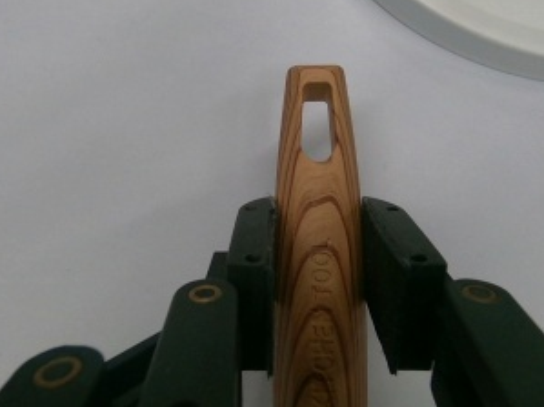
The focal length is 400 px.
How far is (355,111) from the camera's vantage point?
0.457 ft

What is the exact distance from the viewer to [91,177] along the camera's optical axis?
0.436 ft

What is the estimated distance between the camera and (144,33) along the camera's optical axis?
0.482 feet

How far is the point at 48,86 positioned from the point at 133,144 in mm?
39

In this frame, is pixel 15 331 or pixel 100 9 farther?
pixel 100 9

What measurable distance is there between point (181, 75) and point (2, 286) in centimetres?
9.1

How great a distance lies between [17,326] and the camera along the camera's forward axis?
0.121 meters

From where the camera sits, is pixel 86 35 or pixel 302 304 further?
pixel 86 35

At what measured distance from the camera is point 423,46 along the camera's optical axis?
14.6 centimetres

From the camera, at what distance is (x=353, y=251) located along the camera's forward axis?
0.294ft

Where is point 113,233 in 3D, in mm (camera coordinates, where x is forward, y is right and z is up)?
(128, -51, -10)

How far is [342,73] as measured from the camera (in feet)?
0.341

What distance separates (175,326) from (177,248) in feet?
0.222

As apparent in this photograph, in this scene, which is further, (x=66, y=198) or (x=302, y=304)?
(x=66, y=198)

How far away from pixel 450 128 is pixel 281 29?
7.1 centimetres

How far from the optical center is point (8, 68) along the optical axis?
143 mm

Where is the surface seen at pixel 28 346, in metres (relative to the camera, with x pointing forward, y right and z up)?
(0.119, -0.074, -0.043)

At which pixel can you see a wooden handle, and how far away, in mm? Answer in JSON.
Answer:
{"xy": [319, 255], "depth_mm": 87}
